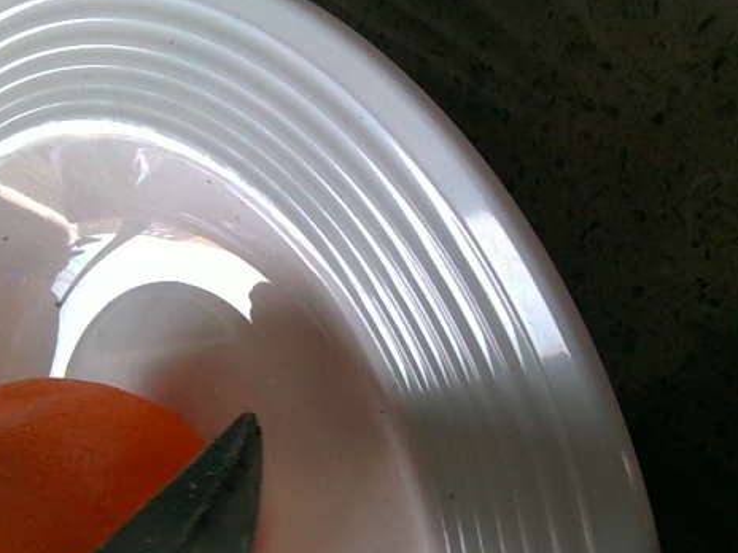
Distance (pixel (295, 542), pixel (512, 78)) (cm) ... 9.9
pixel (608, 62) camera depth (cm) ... 9.8
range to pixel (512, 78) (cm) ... 10.5
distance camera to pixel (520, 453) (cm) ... 7.5
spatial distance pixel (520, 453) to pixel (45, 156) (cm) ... 10.9
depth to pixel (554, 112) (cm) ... 10.2
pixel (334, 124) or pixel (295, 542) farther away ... pixel (295, 542)
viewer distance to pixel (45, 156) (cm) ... 13.0
